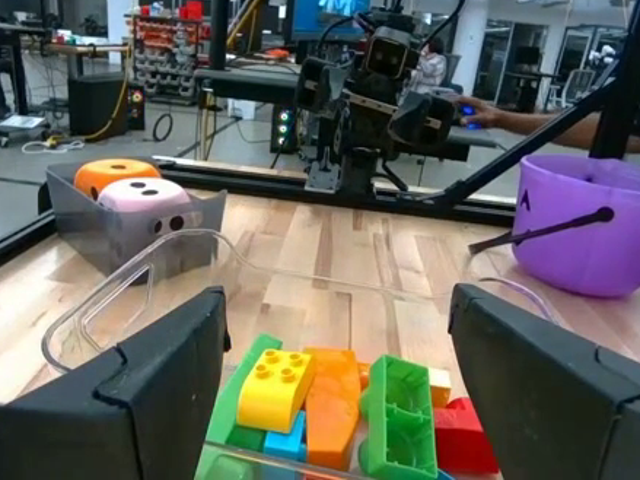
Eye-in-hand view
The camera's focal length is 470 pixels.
Q1. Please say whether the long green brick at (x=225, y=434) lies to the right of the robot's hand. (Y/N)
A1. N

Q2. What's the approach distance from the fingertips to the long green brick at (x=225, y=434)? Round it.
A2. about 0.11 metres

Q3. The long green brick at (x=225, y=434) - up or down from the gripper axis in the wrist image?
A3. down

